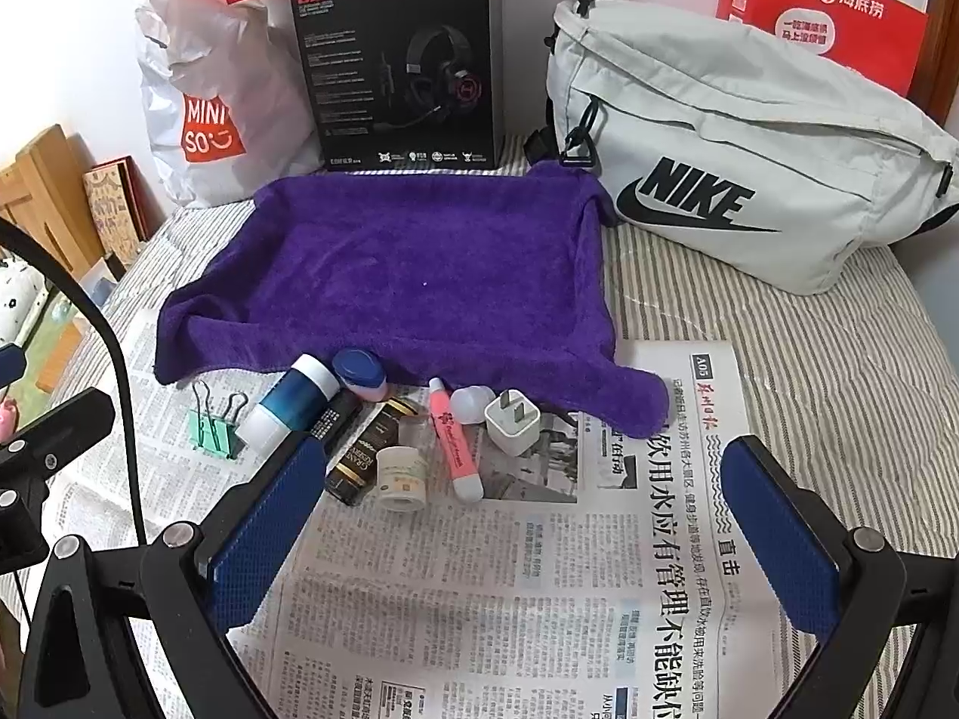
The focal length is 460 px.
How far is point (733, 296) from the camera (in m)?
0.367
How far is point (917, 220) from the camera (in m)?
0.291
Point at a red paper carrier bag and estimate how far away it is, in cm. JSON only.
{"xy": [823, 15], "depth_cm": 31.9}
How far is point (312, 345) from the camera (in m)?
0.292
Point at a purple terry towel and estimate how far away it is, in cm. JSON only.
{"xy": [409, 273], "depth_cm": 38.0}
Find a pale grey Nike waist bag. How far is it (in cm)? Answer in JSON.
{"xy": [748, 151], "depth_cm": 32.0}
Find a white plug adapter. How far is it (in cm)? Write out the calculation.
Pixel: (512, 419)
Endpoints: (491, 401), (534, 443)
Apparent size = √((534 - 491)² + (443 - 401)²) = 60 px
Actual size ≈ 3.6 cm
Depth = focal length · actual size / apparent size = 460 · 3.6 / 60 = 27.6 cm
